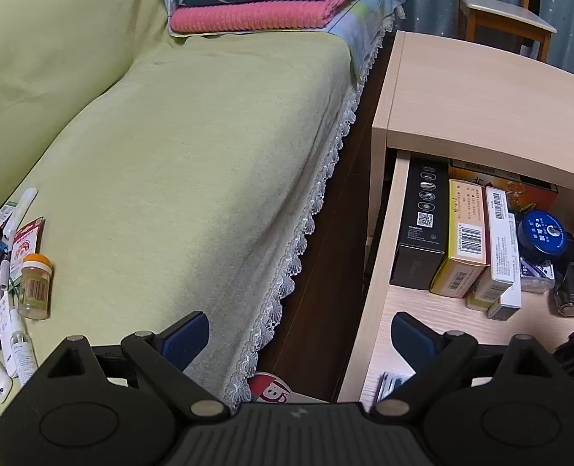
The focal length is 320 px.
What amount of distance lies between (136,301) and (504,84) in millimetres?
563

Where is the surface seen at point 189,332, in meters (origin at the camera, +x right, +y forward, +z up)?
(-0.039, 0.120, -0.039)

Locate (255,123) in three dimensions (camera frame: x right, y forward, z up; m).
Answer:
(-0.050, 0.472, 0.168)

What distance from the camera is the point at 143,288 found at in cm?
33.3

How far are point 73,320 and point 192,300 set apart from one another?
0.16 meters

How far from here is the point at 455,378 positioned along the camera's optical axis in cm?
7.3

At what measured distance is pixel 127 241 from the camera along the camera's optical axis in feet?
1.22

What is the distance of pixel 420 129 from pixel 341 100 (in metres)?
0.50

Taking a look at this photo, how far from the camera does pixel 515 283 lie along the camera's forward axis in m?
0.27

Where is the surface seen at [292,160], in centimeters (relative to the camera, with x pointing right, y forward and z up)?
(0.8, 50.5, 11.6)

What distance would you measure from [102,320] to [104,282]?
0.05m

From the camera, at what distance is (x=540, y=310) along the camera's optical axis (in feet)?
0.91

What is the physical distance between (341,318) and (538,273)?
1.454 feet

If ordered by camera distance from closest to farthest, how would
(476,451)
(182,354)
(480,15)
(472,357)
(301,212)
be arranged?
(476,451) → (472,357) → (182,354) → (301,212) → (480,15)

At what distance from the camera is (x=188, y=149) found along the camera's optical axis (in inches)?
17.95

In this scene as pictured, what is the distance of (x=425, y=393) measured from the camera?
0.211 feet

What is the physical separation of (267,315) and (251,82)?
0.42 metres

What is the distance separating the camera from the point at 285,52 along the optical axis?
2.012 feet

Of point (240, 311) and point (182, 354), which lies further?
point (240, 311)

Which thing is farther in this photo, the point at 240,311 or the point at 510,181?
the point at 240,311

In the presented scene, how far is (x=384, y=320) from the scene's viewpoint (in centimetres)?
31.9

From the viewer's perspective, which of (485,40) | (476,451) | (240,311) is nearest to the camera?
(476,451)

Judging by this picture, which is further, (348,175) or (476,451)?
(348,175)
